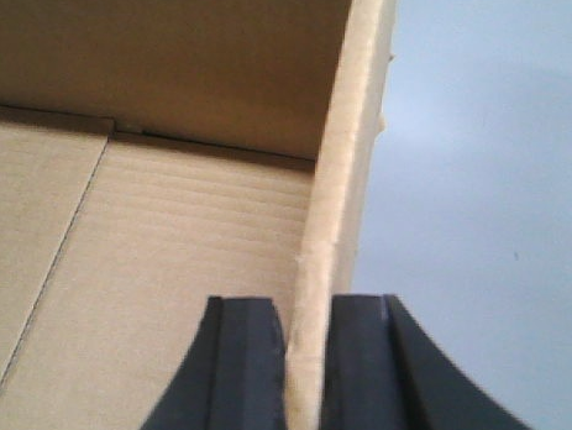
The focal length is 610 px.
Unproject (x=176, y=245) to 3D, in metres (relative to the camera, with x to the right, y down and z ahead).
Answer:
(-0.059, 0.016, 0.328)

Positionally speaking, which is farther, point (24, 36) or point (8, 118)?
point (8, 118)

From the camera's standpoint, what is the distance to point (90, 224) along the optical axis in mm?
335

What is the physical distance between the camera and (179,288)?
31.6 centimetres

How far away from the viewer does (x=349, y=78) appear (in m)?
0.118

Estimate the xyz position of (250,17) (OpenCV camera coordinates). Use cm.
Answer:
(-1.4, -7.9, 24.0)

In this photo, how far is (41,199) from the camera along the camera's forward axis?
1.132 ft

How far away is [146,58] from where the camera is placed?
11.51 inches

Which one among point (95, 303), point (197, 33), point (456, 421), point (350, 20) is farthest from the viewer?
point (95, 303)

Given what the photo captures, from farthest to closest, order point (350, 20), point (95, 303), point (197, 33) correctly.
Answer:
point (95, 303)
point (197, 33)
point (350, 20)

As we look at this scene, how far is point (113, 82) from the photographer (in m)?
0.316

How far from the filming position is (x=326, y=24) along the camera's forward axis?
0.237m

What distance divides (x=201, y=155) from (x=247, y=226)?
0.054 meters

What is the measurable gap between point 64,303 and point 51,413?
2.06 inches

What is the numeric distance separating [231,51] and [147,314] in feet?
0.450

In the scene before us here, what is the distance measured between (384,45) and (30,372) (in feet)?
0.797

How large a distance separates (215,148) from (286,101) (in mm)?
73

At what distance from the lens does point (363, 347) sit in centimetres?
9.4

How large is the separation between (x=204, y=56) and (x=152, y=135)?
3.75 inches

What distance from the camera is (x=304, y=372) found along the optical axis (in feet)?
0.305

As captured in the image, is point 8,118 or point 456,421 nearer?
point 456,421

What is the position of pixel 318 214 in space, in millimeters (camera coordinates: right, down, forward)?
(6, 0, 110)

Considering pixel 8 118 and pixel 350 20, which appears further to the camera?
pixel 8 118
